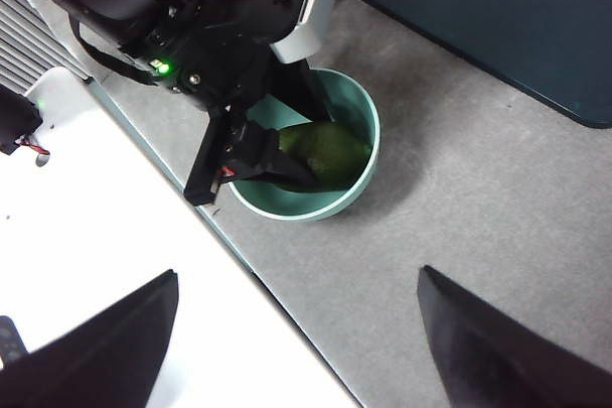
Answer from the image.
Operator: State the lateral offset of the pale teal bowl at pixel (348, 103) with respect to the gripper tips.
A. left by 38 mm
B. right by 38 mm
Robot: B
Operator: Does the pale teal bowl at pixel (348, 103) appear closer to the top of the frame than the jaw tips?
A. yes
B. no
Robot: A
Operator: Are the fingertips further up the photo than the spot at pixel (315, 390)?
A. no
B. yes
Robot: B
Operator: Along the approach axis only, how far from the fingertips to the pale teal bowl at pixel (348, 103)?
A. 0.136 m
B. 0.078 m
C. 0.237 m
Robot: C
